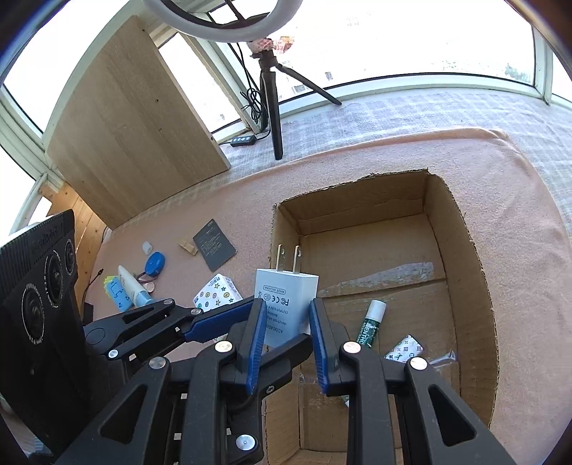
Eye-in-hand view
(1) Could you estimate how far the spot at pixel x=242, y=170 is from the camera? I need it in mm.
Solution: 399 mm.
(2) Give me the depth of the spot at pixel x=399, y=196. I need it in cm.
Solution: 20.5 cm.
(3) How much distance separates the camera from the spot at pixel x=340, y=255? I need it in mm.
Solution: 233 mm.
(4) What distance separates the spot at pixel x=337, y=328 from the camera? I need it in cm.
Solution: 9.4 cm.
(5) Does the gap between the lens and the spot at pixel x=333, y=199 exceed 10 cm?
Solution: Yes.
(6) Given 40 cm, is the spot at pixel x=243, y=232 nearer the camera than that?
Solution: Yes.
